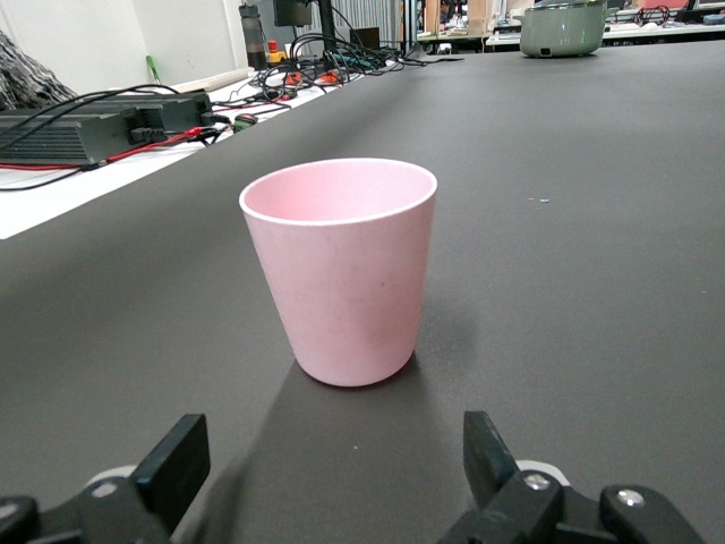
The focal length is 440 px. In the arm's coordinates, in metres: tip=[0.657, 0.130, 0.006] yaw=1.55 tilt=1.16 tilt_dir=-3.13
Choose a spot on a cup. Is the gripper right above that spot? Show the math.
Cup: at (342, 266)
Where the gripper would land: (339, 446)
Gap right in the image ≈ 0.009 m
Gap up in the image ≈ 0.019 m
Image right, in the arm's axes = (cos(yaw), sin(yaw)) = (cos(1.55), sin(1.55)) = (0.021, 1.000)
Image up, in the arm's axes = (-sin(yaw), cos(yaw)) = (-1.000, 0.021)
Move = gap right · image right + gap up · image up = 0.009 · (0.021, 1.000) + 0.019 · (-1.000, 0.021) = (-0.019, 0.009) m
Goal = tip + move = (0.657, 0.130) + (-0.019, 0.009) = (0.638, 0.139) m
Distance to move = √((-0.019)² + 0.009²) = 0.021 m
Lined up (within 0.02 m)? 0.021 ≥ 0.02, so no
